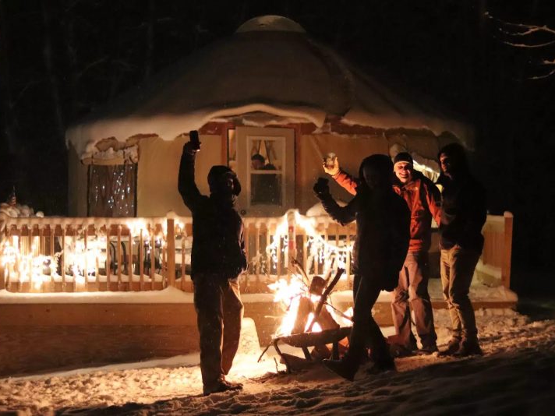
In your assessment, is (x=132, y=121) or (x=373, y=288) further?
(x=132, y=121)

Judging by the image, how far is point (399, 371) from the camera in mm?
5761

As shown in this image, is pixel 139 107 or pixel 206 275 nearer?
pixel 206 275

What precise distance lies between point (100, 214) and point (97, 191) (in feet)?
1.39

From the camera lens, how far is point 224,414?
5.10 metres

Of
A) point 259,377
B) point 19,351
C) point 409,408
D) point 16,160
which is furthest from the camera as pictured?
point 16,160

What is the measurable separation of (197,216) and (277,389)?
1.55 m

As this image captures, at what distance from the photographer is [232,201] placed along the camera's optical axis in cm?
624

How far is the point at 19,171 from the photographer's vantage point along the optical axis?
26.9 metres

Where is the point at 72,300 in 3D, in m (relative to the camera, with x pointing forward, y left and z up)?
(8.65, 2.41, -1.09)

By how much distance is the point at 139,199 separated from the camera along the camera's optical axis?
12.6 m

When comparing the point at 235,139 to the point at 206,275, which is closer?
the point at 206,275

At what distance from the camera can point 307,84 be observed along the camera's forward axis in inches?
457

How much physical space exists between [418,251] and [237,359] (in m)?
2.46

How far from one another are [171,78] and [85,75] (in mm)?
15531

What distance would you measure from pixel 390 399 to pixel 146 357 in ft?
14.6

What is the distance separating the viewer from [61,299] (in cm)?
866

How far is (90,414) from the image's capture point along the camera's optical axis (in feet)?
17.4

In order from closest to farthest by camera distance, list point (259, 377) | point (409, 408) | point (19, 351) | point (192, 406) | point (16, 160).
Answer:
point (409, 408) < point (192, 406) < point (259, 377) < point (19, 351) < point (16, 160)

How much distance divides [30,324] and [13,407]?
3245mm

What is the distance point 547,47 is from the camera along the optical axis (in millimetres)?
20774

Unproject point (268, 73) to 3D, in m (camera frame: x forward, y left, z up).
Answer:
(11.62, 0.14, 2.13)

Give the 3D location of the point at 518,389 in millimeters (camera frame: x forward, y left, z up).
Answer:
(4552, -1494, -1127)
